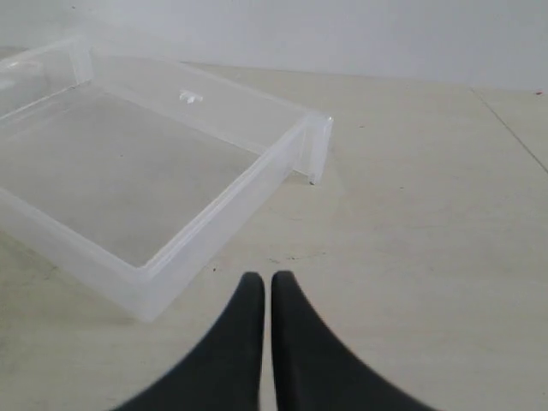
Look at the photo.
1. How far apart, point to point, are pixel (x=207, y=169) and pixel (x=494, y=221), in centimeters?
About 29.1 centimeters
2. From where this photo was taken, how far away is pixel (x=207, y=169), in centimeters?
About 43.6 centimeters
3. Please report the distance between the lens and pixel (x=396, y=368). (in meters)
About 0.284 meters
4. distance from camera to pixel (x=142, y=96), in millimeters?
About 534 millimeters
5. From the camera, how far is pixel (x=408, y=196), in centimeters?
About 43.7 centimeters
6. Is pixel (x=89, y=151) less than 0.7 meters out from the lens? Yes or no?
Yes
